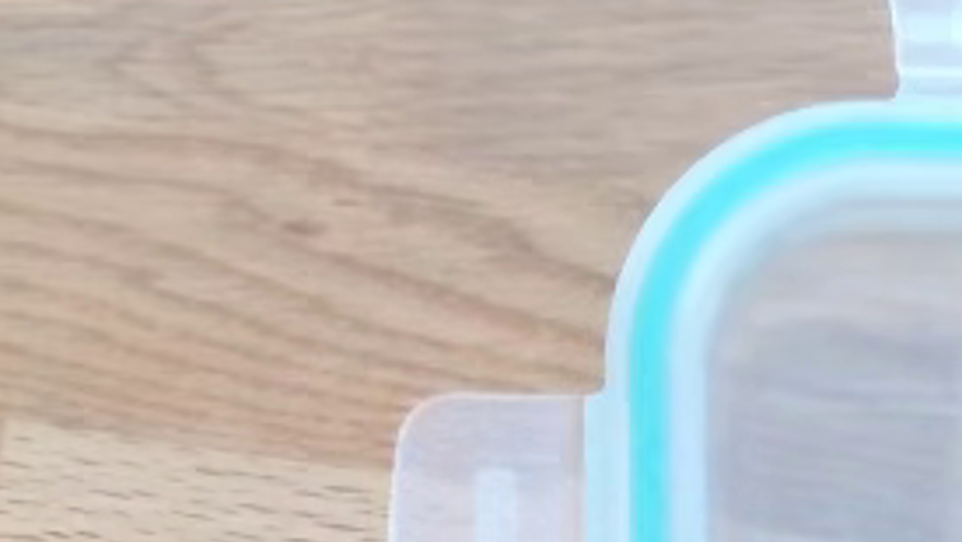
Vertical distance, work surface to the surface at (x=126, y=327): 0 millimeters
